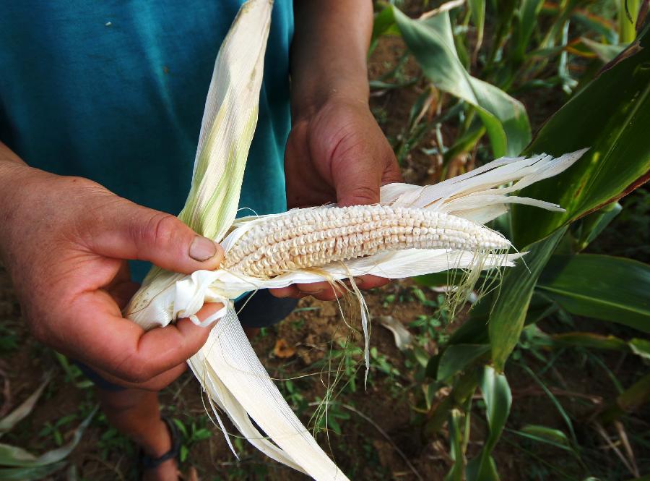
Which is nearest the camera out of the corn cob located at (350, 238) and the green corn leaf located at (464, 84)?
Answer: corn cob
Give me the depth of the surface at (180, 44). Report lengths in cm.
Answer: 38.2
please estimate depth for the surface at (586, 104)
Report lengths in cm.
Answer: 33.8
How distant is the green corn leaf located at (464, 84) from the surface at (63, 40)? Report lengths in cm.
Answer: 29.9
